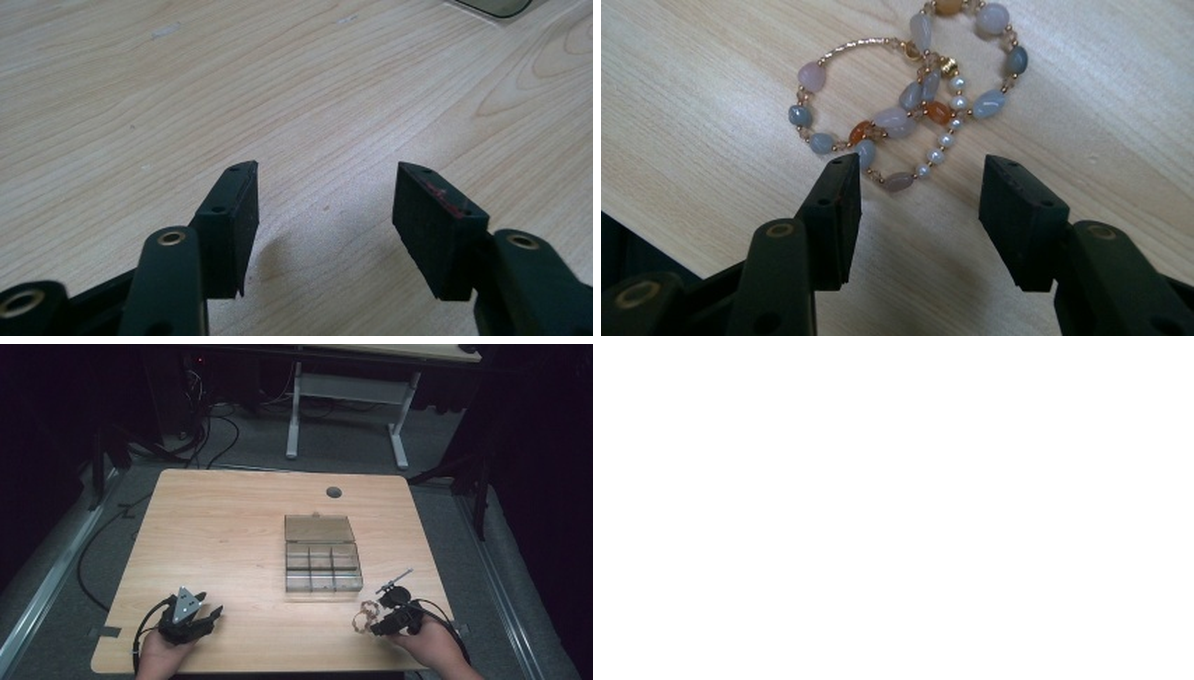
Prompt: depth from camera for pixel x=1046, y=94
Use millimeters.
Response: 107 millimetres

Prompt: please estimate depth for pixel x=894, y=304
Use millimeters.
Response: 123 millimetres

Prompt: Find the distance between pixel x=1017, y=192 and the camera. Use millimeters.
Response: 74 millimetres

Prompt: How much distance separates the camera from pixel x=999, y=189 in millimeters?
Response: 84 millimetres

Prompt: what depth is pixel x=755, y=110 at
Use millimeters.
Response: 119 millimetres

